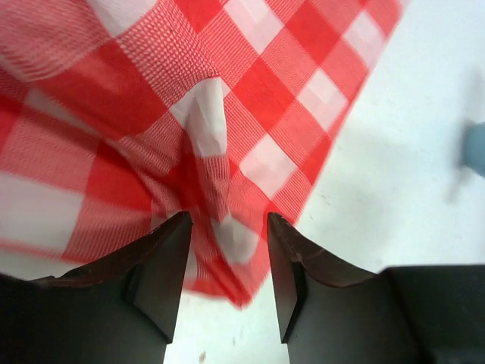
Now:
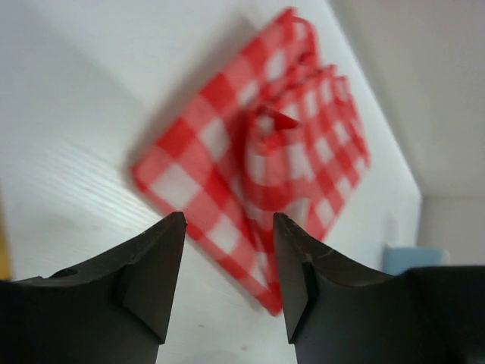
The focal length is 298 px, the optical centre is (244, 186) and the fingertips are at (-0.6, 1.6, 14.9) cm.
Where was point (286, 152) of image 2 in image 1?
out of view
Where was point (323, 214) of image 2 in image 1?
[319, 104]
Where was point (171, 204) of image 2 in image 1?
out of view
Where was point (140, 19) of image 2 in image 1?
out of view
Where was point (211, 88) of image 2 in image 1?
out of view
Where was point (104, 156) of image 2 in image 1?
out of view
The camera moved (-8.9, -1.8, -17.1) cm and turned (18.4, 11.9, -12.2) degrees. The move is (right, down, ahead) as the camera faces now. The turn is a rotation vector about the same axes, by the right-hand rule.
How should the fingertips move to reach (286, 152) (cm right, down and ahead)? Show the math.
Same point in image 1: out of view, so can't triangulate
Depth by eye ≈ 26.4 cm
Right of the camera = (x - centre x) * depth / focal length = (286 - 244) * 26.4 / 298 = 3.7 cm
Down from the camera = (y - centre y) * depth / focal length = (152 - 186) * 26.4 / 298 = -3.0 cm
Offset = (right, down, depth) - fingertips = (3.7, -3.0, 26.4) - (-0.6, 1.6, 14.9) = (4.3, -4.6, 11.5) cm
Would closing now pinch that exact spot? no
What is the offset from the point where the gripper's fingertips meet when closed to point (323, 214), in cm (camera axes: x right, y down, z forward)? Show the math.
Same point in image 1: (319, 104)
Lens distortion: small
Corrected for the turn = (319, 104) rotated by (-18.4, -11.9, 12.2) degrees = (259, 212)
Disparity in x = 259 - 323 = -64 px
Pixels from centre = 259 - 244 = 15 px
Depth = (focal length * move right - pixels from centre * move ahead) / disparity = (298 * (-8.9) - 15 * (-17.1)) / (-64) = (-2652.2 - (-256.5)) / (-64) = -2395.7 / (-64) = 37.4 cm
Right of the camera = (x - centre x) * depth / focal length = (323 - 244) * 37.4 / 298 = 9.9 cm
Down from the camera = (y - centre y) * depth / focal length = (214 - 186) * 37.4 / 298 = 3.5 cm
Offset = (right, down, depth) - fingertips = (9.9, 3.5, 37.4) - (-0.6, 1.6, 14.9) = (10.5, 1.9, 22.5) cm
Would closing now pinch that exact spot? no
